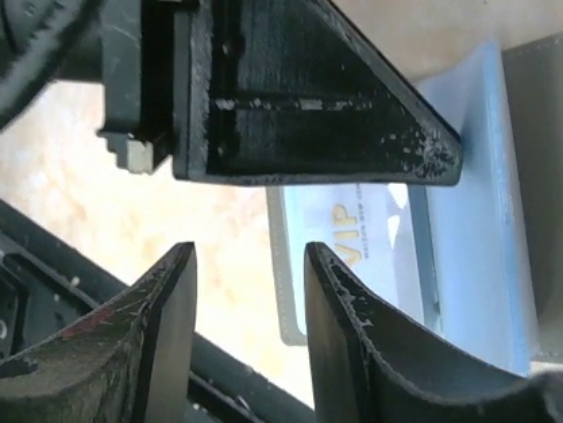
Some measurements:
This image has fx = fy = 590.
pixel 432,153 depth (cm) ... 17.3
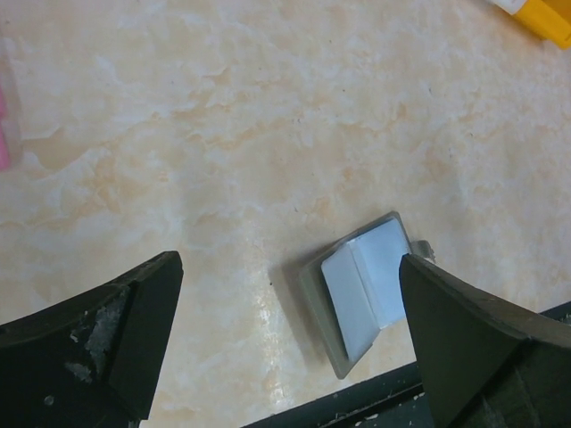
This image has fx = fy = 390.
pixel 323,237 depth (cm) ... 37.8
